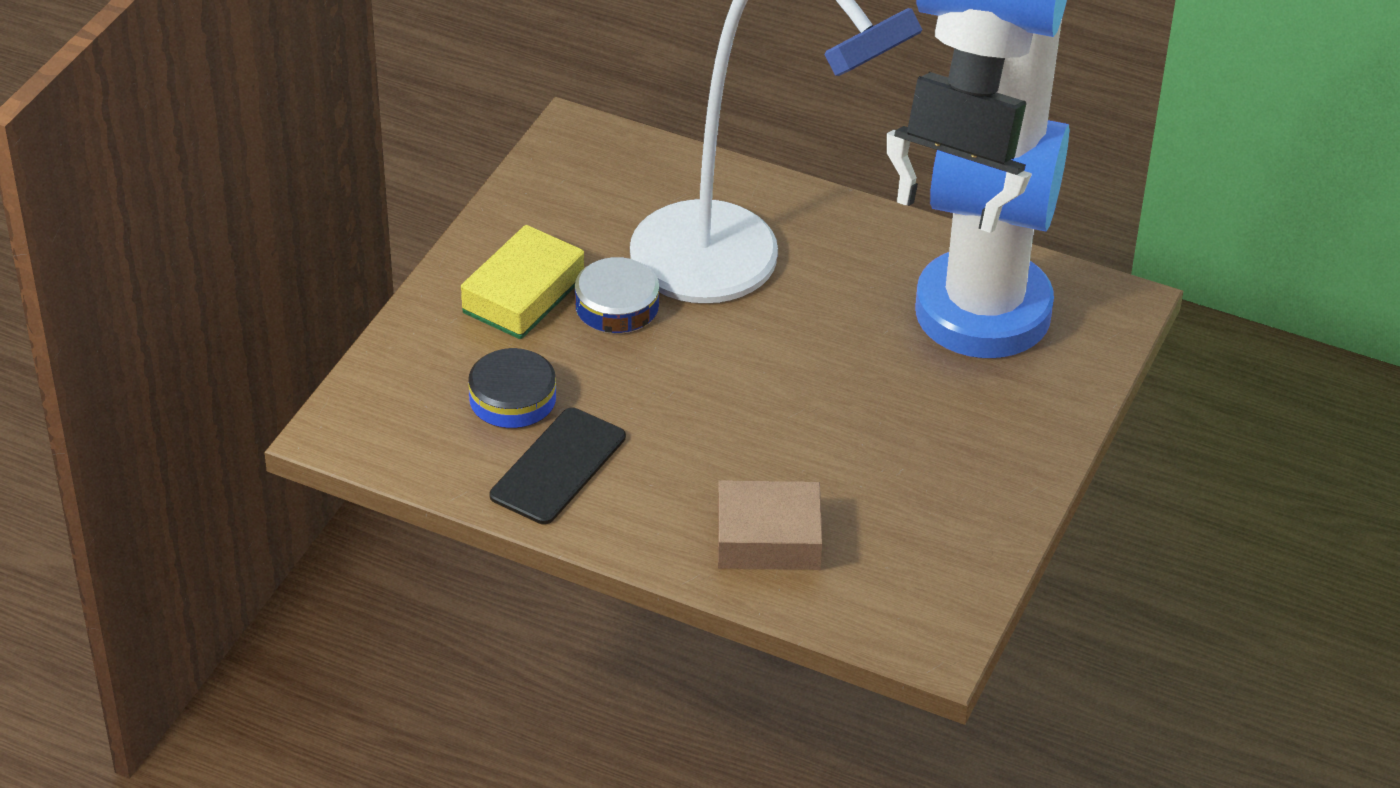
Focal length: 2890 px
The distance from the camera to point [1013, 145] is 8 ft.
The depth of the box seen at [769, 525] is 9 ft.
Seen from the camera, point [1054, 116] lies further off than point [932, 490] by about 5 ft.
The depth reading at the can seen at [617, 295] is 10 ft.
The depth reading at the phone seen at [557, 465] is 9 ft.
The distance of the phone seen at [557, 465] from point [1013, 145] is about 2 ft.
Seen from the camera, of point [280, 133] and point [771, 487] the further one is point [280, 133].
